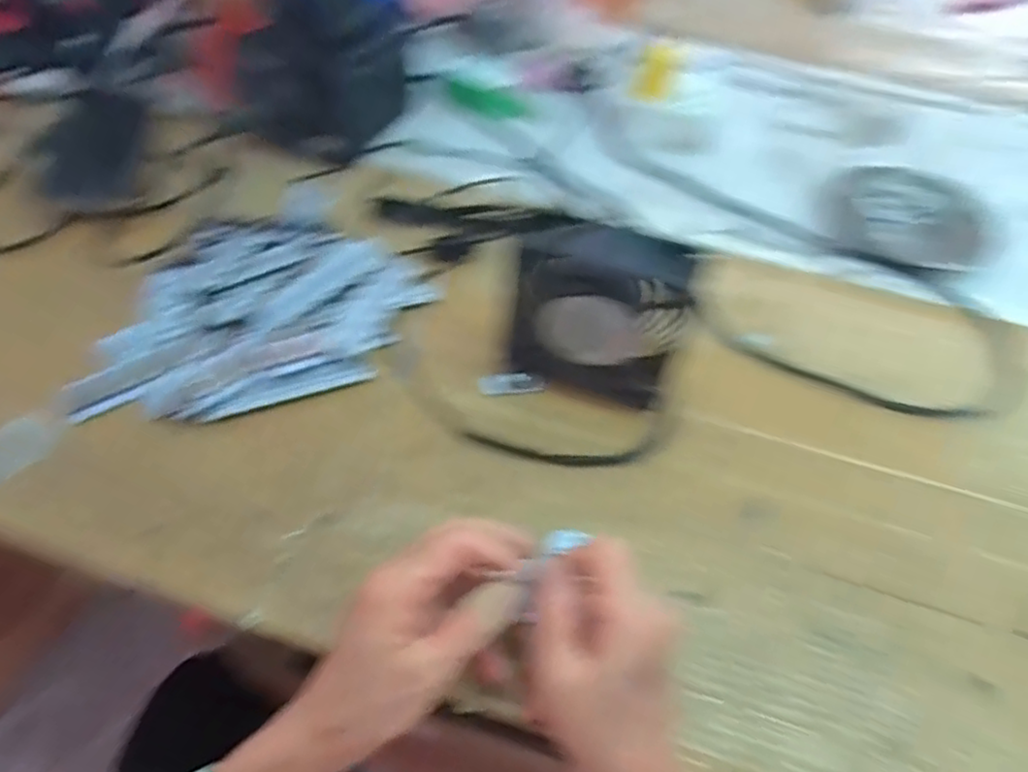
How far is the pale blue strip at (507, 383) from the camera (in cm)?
47.3
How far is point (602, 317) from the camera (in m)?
0.421
